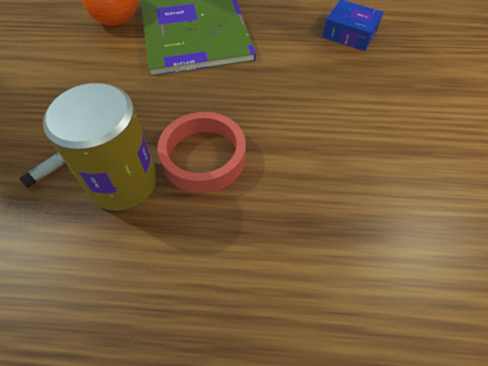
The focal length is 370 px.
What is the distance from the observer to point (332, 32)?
52.0 centimetres

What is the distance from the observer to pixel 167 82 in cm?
48.5

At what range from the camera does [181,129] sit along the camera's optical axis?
41.9 centimetres

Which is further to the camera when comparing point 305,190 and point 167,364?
point 305,190

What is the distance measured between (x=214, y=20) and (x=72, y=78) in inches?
8.47

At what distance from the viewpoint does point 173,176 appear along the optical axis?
0.382 meters

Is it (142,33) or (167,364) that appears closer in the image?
(167,364)

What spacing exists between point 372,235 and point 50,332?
0.307 meters

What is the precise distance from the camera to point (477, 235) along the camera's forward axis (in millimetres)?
365

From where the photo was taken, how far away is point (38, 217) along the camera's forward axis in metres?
0.377

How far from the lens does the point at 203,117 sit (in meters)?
0.419

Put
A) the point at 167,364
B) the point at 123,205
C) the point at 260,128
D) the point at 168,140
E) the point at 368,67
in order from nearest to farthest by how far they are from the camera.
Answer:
the point at 167,364
the point at 123,205
the point at 168,140
the point at 260,128
the point at 368,67

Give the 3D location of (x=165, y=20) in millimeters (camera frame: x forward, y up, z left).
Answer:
(539, 237, 114)

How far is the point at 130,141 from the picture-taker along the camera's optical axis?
31.8 cm

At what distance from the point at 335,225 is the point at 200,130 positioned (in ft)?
0.621

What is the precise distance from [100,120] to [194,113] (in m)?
0.137

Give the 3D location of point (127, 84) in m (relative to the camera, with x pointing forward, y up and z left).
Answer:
(0.484, 0.130, 0.153)
